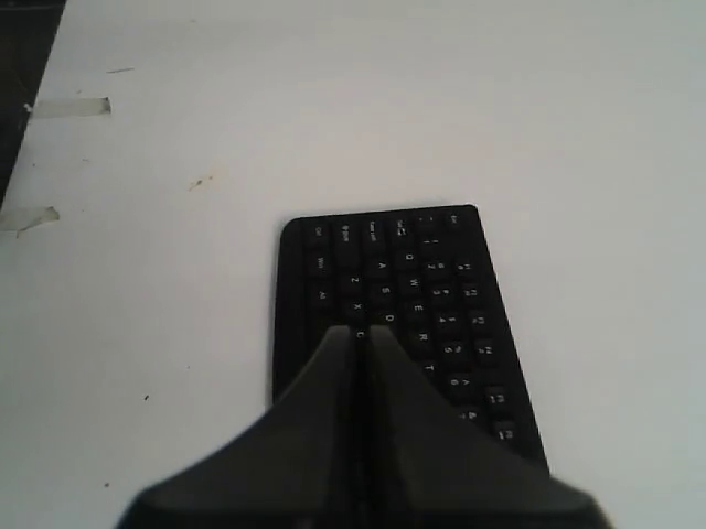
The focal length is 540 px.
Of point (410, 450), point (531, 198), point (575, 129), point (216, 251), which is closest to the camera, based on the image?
point (410, 450)

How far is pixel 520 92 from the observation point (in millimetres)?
474

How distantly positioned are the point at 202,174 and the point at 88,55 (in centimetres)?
17.7

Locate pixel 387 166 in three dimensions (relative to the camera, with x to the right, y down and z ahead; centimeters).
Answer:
(2.7, -5.8, 42.5)

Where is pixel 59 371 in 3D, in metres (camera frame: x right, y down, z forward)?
(-0.177, 0.079, 0.331)

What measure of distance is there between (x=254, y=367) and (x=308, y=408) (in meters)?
0.27

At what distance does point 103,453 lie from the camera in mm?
306

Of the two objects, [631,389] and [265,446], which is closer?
[265,446]

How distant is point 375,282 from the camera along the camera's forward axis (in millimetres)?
348

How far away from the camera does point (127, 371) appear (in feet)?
1.09

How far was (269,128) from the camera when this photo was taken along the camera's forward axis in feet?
1.46

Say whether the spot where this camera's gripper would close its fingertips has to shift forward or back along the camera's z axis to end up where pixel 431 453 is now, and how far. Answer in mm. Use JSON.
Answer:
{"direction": "back", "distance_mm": 53}

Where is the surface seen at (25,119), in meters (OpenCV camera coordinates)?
(-0.262, -0.098, 0.441)

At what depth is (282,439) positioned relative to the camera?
7.1cm

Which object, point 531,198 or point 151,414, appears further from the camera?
point 531,198

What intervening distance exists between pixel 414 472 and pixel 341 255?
0.977 feet

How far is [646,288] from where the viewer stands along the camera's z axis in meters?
0.37

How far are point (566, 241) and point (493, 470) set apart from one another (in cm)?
35.8

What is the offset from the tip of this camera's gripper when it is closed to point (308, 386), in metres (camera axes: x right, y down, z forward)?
(-0.009, -0.010, -0.032)

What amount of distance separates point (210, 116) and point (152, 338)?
0.20m

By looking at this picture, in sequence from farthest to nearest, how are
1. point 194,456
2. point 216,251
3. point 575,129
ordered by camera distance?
point 575,129, point 216,251, point 194,456

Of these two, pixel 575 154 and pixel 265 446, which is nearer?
pixel 265 446

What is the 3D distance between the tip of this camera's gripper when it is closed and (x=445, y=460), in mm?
56

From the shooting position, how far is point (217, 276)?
0.37 metres

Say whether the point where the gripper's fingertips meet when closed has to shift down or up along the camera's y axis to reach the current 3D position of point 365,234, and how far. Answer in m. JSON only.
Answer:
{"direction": "up", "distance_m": 0.039}

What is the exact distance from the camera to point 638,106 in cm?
47.0

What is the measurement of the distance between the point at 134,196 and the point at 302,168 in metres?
0.13
